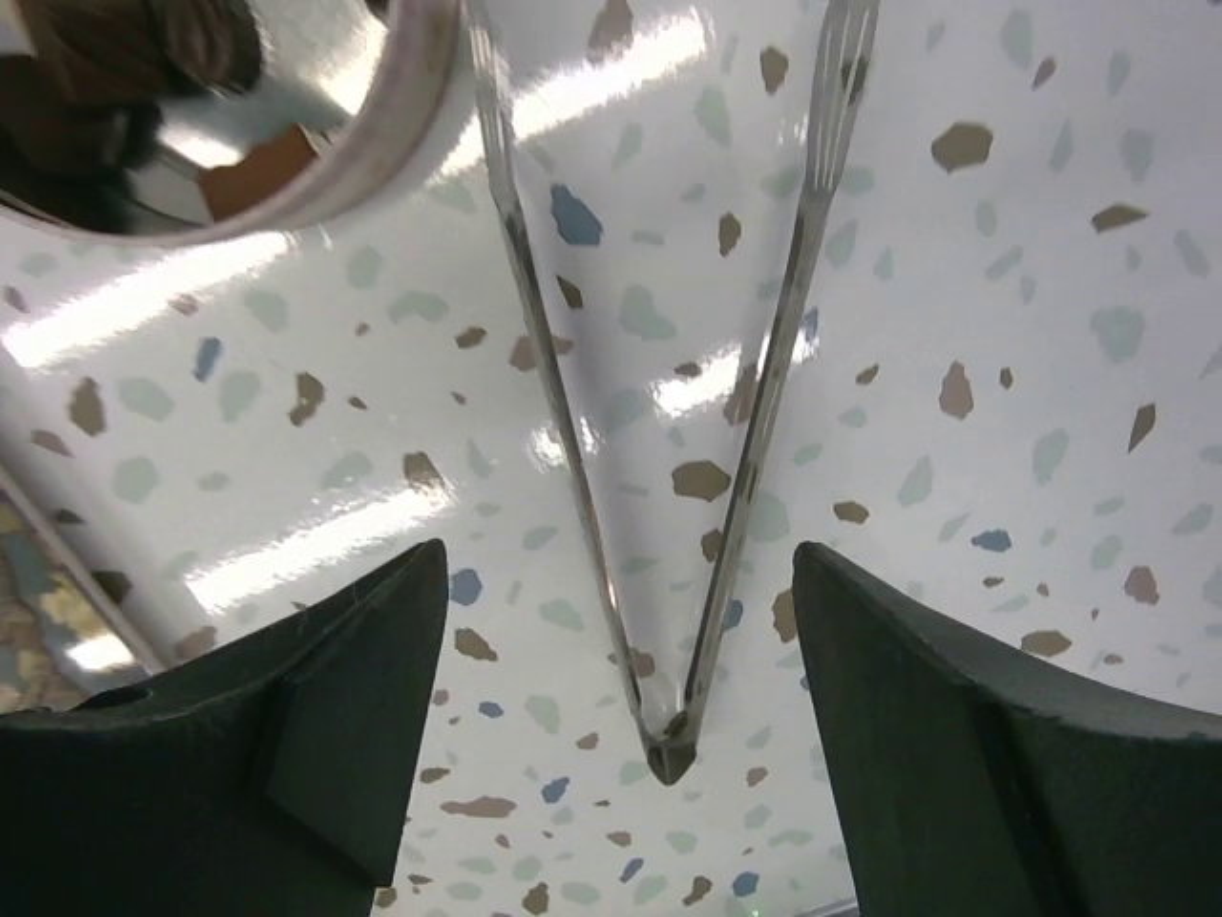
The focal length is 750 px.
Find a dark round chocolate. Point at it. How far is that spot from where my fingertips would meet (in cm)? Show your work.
Where the fingertips would meet: pixel (618, 560), depth: about 14.9 cm
Dark round chocolate: pixel (214, 48), depth: about 19.5 cm
Forward = object depth - fingertip depth = 19.5 - 14.9 = 4.6 cm
Right of the fingertips: about -10.7 cm
Down from the fingertips: about -12.9 cm
Straight-line distance = sqrt(forward^2 + right^2 + down^2) = sqrt(4.6^2 + (-10.7)^2 + (-12.9)^2) = 17.4 cm
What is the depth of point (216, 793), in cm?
6.6
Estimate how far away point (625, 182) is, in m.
0.233
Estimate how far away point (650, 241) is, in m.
0.240
